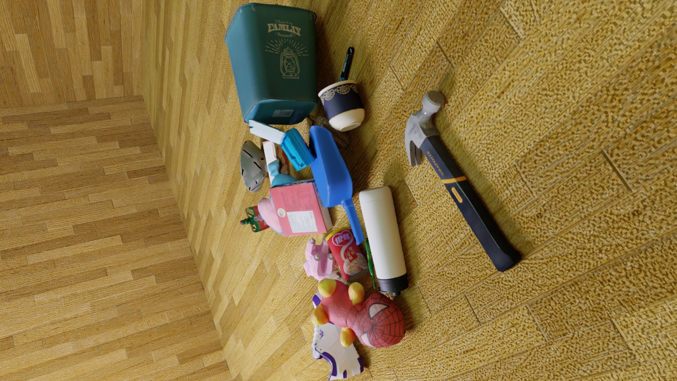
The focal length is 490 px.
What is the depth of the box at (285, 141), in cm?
118.3
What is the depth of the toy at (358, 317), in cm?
108.6
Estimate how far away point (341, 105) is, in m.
1.01
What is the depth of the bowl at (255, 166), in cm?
157.9
